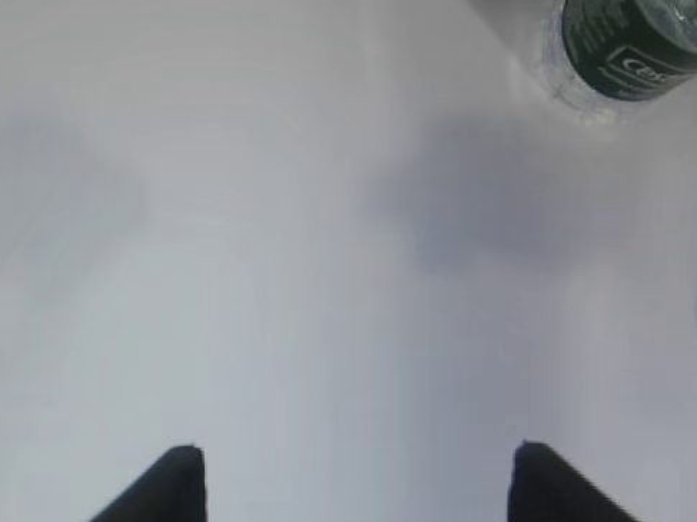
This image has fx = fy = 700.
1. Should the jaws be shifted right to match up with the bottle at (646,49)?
Yes
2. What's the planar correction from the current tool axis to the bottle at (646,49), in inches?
4.0 in right and 2.7 in up
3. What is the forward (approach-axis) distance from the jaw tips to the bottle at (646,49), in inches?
~6.5 in
